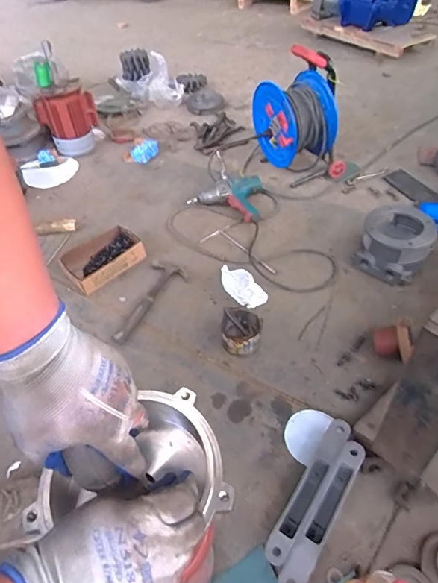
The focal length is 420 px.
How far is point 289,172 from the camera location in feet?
5.469

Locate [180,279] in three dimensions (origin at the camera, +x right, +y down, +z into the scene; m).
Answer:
(-0.117, -0.038, 1.272)

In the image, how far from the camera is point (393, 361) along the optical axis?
1.056 metres

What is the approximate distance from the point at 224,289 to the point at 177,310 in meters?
0.146

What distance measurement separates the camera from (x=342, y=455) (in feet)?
2.845

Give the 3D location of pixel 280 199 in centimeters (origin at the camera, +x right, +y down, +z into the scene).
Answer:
(22.0, -33.2, 150.8)

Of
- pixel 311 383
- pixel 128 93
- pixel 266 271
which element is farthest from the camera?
pixel 128 93

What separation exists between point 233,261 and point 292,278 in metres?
0.192

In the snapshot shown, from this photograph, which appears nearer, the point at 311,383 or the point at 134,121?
the point at 311,383

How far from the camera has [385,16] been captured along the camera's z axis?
2.362 metres

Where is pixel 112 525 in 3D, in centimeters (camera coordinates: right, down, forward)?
(-8.0, 17.6, 32.0)

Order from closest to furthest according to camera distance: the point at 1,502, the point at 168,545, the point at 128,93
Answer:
the point at 168,545
the point at 1,502
the point at 128,93

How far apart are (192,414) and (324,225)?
1060 millimetres

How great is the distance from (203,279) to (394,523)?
29.99 inches

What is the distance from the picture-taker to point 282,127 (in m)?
1.470

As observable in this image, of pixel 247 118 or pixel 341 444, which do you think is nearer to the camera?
pixel 341 444

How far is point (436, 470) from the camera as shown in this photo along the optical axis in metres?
0.872

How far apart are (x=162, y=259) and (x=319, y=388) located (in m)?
0.625

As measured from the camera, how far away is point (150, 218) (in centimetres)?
149.8

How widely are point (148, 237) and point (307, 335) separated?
63.8cm

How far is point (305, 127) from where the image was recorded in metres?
1.485

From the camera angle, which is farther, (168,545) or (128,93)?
(128,93)

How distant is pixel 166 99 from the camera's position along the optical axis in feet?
6.753
